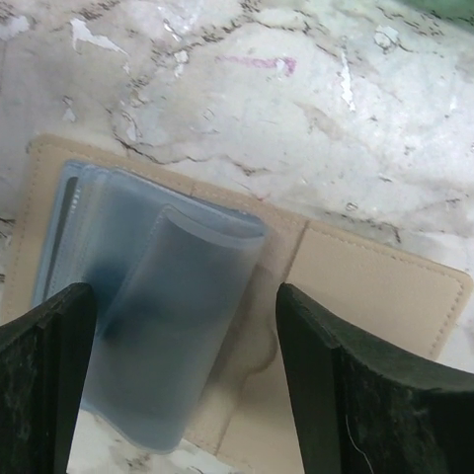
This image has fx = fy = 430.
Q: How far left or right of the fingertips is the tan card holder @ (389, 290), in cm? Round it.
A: right by 8
